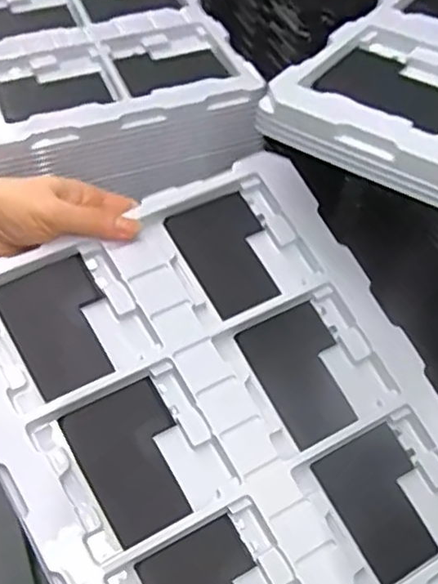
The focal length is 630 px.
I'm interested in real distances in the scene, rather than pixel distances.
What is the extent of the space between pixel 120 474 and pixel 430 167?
248 millimetres

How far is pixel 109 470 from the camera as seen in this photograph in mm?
369

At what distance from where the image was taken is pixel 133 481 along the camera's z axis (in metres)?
0.37

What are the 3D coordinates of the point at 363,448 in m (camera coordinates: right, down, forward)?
(0.094, 0.103, 0.403)

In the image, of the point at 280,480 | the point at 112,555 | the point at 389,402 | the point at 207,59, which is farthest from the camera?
the point at 207,59

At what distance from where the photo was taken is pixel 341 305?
450 mm

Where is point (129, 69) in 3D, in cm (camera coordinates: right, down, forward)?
(-7.7, -18.5, 59.1)

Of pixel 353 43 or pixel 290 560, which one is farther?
pixel 353 43

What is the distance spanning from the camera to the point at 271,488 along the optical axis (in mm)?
373

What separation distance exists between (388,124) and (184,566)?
0.28 metres

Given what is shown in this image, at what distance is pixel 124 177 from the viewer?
552 millimetres

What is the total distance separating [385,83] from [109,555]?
1.160ft

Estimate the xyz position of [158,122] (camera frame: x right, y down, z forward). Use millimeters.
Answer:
(-48, -128, 529)

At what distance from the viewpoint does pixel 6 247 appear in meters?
0.42

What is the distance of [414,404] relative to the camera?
0.42 m

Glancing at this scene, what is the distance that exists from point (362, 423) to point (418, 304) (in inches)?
5.36

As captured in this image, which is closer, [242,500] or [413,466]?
[242,500]

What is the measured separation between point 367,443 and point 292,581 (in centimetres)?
10.4

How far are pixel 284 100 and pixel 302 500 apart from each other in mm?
241

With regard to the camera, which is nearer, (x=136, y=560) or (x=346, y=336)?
(x=136, y=560)

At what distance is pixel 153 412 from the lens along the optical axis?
38.9 cm

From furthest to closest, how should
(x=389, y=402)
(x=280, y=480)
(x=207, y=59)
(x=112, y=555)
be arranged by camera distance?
(x=207, y=59) → (x=389, y=402) → (x=280, y=480) → (x=112, y=555)

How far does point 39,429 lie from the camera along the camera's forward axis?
0.37m
